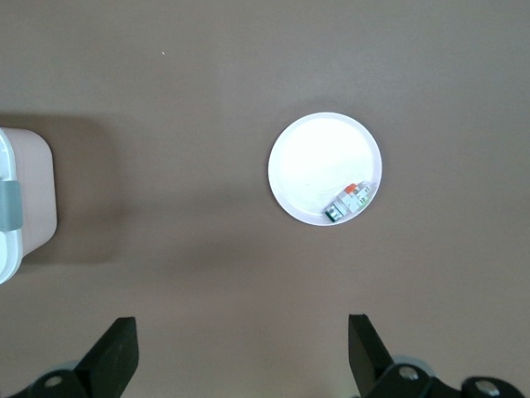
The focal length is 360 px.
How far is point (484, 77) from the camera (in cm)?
57.6
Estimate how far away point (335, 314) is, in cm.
64.1
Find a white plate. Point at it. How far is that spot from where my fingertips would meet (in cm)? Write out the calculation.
Where the fingertips would meet: at (243, 322), depth ≈ 16.4 cm
White plate: at (325, 152), depth ≈ 59.3 cm
Ahead = object depth − fingertip depth = 59.3 − 16.4 = 42.9 cm
Right of the fingertips ≈ 10.7 cm
Down from the fingertips ≈ -12.4 cm
Straight-line distance = √(ahead² + right² + down²) = √(42.9² + 10.7² + (-12.4)²) = 45.9 cm
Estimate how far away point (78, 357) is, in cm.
65.9
